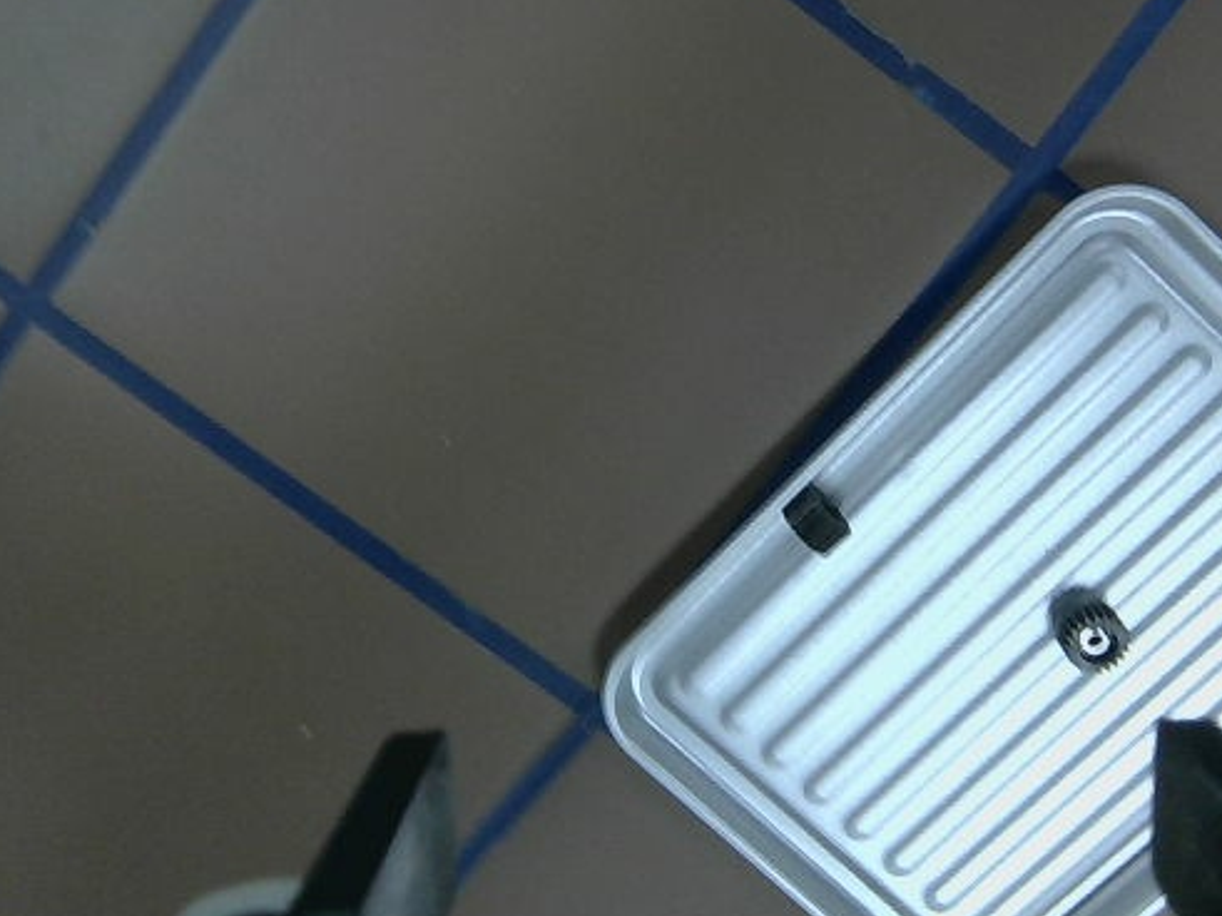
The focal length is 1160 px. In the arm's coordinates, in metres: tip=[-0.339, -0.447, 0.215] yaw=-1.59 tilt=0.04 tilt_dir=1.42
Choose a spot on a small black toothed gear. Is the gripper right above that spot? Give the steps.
Small black toothed gear: pixel (1088, 628)
Spot straight below the gripper: (774, 432)
Error right in the image ≈ 0.104 m
Error up in the image ≈ -0.067 m
Image right, in the arm's axes = (cos(yaw), sin(yaw)) = (cos(-1.59), sin(-1.59)) = (-0.019, -1.000)
Image up, in the arm's axes = (-sin(yaw), cos(yaw)) = (1.000, -0.019)
Move = error right × image right + error up × image up = 0.104 × (-0.019, -1.000) + (-0.067) × (1.000, -0.019) = (-0.069, -0.103) m
New position = tip + move = (-0.339, -0.447) + (-0.069, -0.103) = (-0.408, -0.550) m
Distance to move = √((-0.069)² + (-0.103)²) = 0.124 m
Lined up (within 0.02 m)? 0.124 ≥ 0.02, so no
